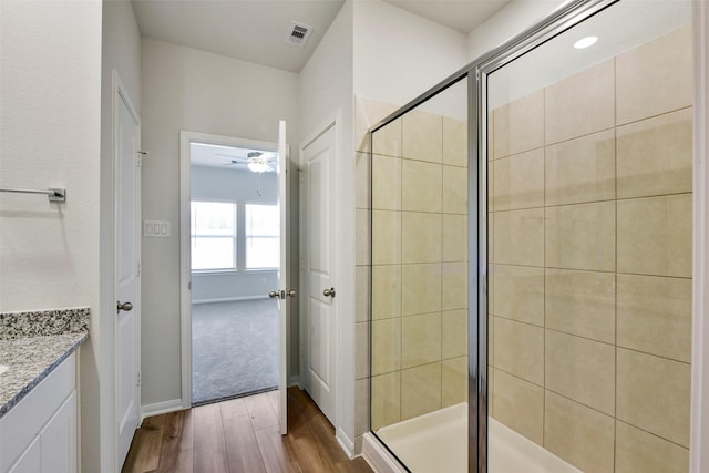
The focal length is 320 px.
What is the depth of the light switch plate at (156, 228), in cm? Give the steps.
Opposite edges: (143, 228), (171, 228)
Physical size ~ 20.6 cm
Size in the image = 171 - 143 = 28 px
Distance = focal length * physical size / size in the image = 320 * 20.6 / 28 = 235.4 cm
